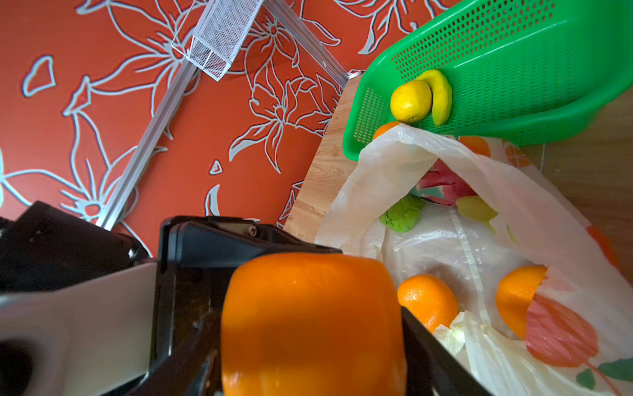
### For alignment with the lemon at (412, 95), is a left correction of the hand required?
no

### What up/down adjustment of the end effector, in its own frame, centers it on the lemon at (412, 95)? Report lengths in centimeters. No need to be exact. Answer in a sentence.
The up/down move of the end effector in its own frame that lines it up with the lemon at (412, 95) is 5 centimeters up.

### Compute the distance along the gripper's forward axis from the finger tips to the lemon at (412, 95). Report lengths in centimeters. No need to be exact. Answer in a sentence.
In the pointing direction, the distance still to close between the jaws and the lemon at (412, 95) is 39 centimeters.

